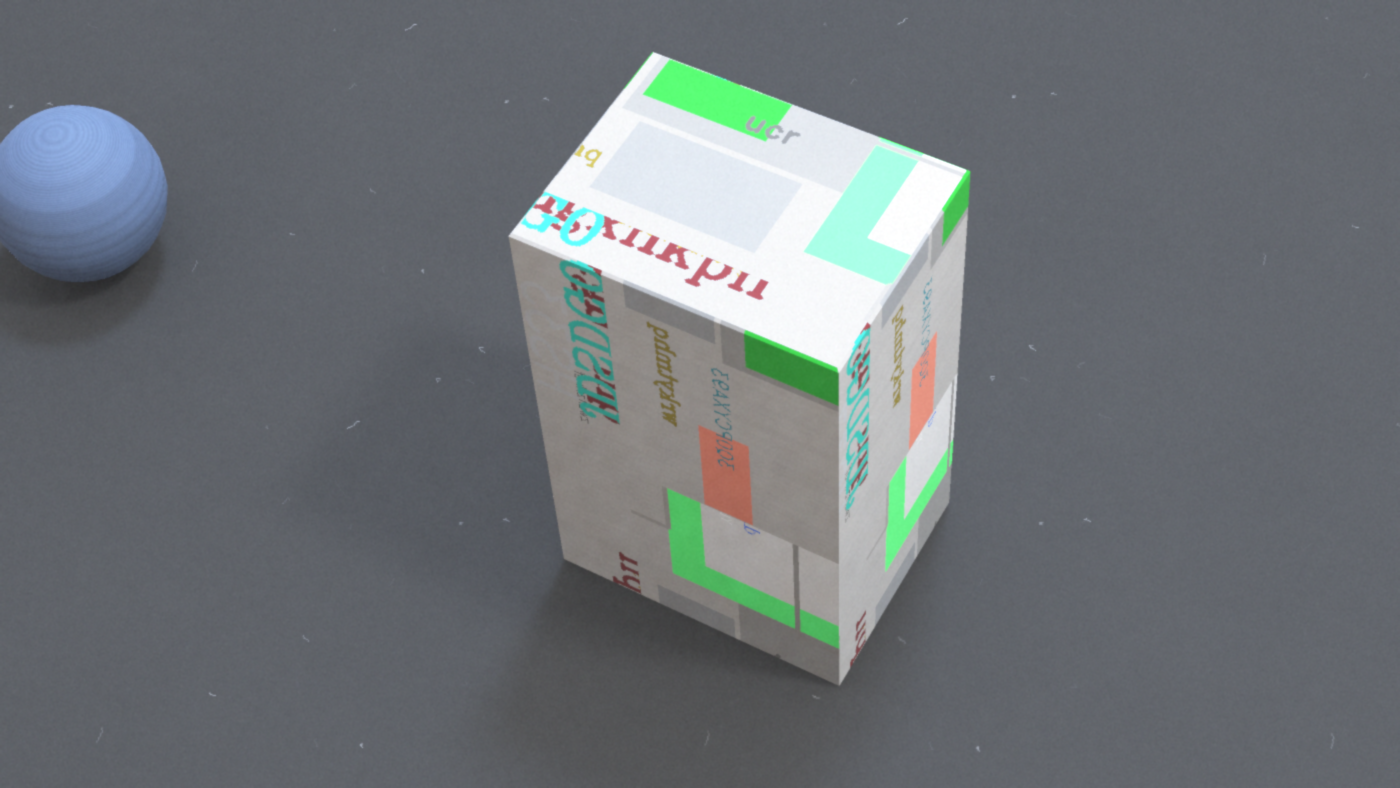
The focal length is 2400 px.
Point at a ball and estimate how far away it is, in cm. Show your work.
Location: (79, 193)
Edge pixels: (83, 106), (83, 281)
Span in pixels = 281 - 106 = 175 px
Real span ≈ 5.5 cm
Distance from the camera = focal length × real span / span in pixels = 2400 × 5.5 / 175 = 75.4 cm
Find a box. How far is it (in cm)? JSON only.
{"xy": [746, 358], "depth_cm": 58.1}
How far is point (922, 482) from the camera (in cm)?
68.0
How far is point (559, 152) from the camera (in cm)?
81.3
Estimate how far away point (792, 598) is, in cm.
66.0
